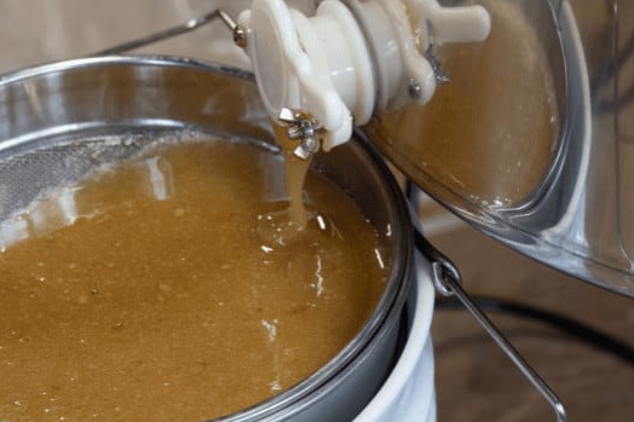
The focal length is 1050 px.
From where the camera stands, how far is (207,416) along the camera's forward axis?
1.93 ft

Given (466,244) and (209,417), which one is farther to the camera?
(466,244)

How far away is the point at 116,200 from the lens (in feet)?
2.56

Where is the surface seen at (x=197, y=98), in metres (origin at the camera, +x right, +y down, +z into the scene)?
(-0.09, -0.09, 0.83)

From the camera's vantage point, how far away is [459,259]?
1224 mm

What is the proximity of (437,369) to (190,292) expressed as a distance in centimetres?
47

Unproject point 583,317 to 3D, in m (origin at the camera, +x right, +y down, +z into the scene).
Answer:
(0.29, 0.12, 1.16)

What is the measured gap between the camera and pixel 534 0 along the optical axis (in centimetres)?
52

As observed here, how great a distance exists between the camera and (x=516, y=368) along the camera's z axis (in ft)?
3.58

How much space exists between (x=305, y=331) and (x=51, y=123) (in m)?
0.30

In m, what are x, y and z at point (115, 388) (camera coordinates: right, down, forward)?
(-0.12, 0.10, 0.61)

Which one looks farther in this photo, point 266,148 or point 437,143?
point 266,148

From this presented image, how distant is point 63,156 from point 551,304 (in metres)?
0.60

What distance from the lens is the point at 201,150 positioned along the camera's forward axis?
32.6 inches

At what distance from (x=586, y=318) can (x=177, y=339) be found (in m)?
0.64

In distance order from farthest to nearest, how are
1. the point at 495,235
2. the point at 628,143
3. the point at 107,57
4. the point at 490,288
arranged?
the point at 490,288, the point at 107,57, the point at 495,235, the point at 628,143

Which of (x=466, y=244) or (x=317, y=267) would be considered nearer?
(x=317, y=267)

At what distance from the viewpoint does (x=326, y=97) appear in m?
0.58

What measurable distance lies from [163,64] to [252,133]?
3.5 inches

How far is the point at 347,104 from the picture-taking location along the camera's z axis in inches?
24.5

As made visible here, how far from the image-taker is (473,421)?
104 cm

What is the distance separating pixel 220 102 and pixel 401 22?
266 mm

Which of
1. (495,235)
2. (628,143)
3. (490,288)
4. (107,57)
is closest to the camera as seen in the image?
(628,143)
